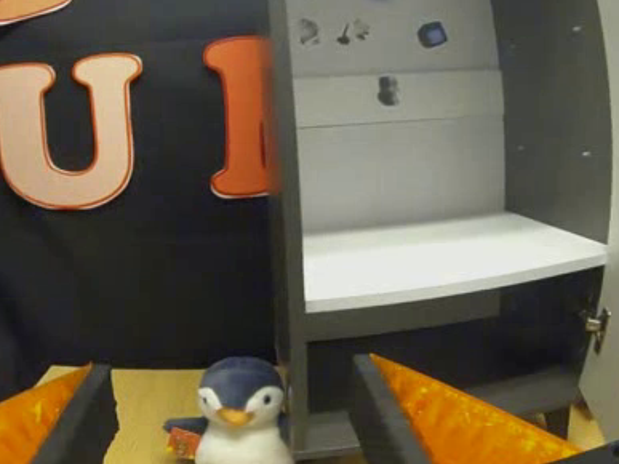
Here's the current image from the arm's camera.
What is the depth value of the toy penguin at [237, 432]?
565 millimeters
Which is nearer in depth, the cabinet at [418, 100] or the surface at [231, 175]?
the cabinet at [418, 100]
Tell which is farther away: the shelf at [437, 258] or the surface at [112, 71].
the surface at [112, 71]
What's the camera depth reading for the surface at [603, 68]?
478 millimeters
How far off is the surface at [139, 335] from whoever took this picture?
969 millimeters
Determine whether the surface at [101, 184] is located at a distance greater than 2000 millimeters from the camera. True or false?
false
